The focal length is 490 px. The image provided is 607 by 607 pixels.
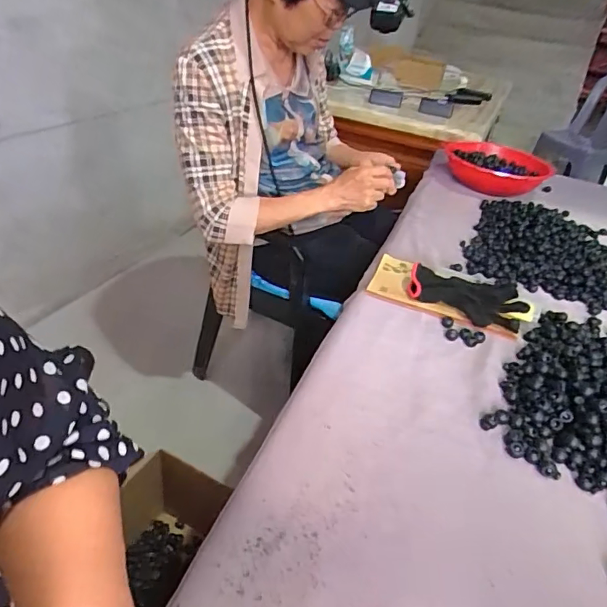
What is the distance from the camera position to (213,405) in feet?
4.091

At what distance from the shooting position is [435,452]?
1.567 feet

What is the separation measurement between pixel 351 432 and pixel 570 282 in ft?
1.820

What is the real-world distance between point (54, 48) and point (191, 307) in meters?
0.811

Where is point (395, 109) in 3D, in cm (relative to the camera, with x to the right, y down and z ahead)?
(38.8, -81.7, 205.2)

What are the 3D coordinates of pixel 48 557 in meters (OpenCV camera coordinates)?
(-0.138, 0.137, 0.263)

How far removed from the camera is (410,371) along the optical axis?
568mm

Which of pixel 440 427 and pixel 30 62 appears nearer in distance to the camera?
pixel 440 427

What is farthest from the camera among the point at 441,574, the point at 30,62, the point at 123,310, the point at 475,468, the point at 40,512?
the point at 123,310

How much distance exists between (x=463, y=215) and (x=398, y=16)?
0.412m

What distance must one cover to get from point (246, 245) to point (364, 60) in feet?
5.766

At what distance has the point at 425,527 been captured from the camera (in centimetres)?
41.4

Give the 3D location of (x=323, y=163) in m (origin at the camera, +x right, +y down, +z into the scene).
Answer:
(0.042, -0.291, 1.016)

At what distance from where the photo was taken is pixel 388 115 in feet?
6.456

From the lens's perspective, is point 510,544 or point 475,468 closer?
point 510,544

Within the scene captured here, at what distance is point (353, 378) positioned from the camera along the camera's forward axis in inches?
21.34

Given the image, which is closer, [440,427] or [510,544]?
[510,544]

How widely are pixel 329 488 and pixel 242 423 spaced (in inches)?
32.89

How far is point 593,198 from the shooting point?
1336 millimetres

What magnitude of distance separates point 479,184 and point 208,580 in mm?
1067

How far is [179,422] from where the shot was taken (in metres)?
1.238

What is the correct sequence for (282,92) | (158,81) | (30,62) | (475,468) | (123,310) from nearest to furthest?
1. (475,468)
2. (282,92)
3. (30,62)
4. (158,81)
5. (123,310)

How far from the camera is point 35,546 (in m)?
0.265
